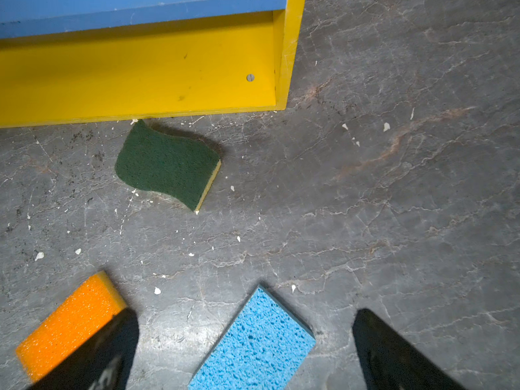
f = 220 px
Operator: In the photo, is the light blue sponge at <257, 357> right or left of the yellow underside at <172, 69>?
Robot: right
Operator: Horizontal direction for moving the light blue sponge at <257, 357> to the green sponge at <164, 163>? (left/right)
Robot: left
Operator: On screen, must the green sponge at <164, 163> move down or up to reach the yellow underside at <172, 69>?
Robot: up
Operator: Which vertical direction in the frame gets the green sponge at <164, 163> over to the light blue sponge at <257, 357>?
Robot: down
